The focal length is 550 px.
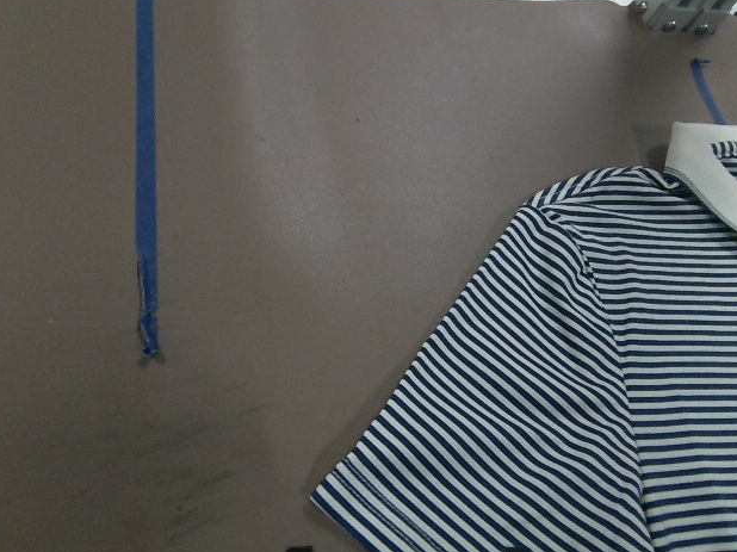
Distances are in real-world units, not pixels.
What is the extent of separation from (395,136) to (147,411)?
206mm

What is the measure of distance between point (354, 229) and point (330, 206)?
0.019 meters

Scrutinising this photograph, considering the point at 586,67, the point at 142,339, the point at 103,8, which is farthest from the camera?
the point at 586,67

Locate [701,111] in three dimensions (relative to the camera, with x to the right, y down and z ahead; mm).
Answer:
(246, -121, 407)

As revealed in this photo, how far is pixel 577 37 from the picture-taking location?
413 millimetres

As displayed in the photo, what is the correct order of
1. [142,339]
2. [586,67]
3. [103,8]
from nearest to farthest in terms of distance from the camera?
1. [142,339]
2. [103,8]
3. [586,67]

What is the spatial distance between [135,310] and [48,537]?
9.8 centimetres

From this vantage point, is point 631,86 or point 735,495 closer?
point 735,495

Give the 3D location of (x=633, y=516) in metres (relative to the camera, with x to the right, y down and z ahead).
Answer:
(0.122, 0.111, 0.255)

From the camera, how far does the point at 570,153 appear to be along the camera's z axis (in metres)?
0.362

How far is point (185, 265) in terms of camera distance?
275mm

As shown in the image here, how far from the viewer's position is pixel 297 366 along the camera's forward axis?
0.264 meters

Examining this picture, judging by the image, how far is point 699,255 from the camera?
1.121ft

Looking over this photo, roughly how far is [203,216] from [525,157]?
20.1 centimetres

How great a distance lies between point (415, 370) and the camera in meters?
0.270

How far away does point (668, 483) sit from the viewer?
273 millimetres

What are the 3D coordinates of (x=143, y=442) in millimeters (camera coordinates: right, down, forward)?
(-96, 71, 237)

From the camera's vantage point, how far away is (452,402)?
0.268m

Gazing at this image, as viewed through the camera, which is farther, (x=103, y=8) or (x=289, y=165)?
(x=103, y=8)

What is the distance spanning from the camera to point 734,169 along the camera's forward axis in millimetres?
375

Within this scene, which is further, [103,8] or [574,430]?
[103,8]

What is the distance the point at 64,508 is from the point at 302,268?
14.6 centimetres

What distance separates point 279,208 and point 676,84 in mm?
321
